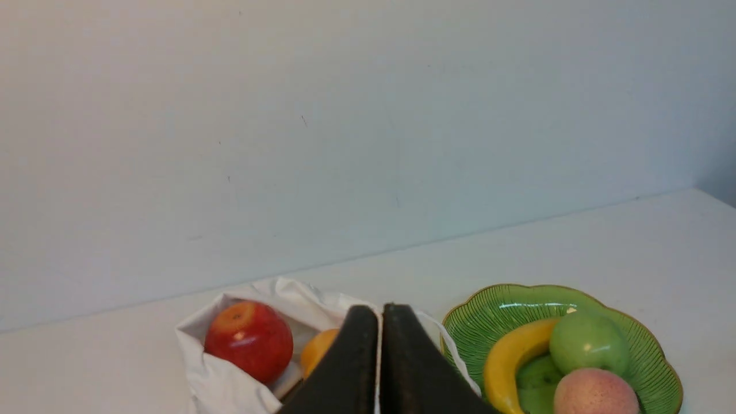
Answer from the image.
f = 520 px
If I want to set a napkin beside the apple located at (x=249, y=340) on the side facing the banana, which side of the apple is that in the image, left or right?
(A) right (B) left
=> A
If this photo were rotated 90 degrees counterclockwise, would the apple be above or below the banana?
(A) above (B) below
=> B
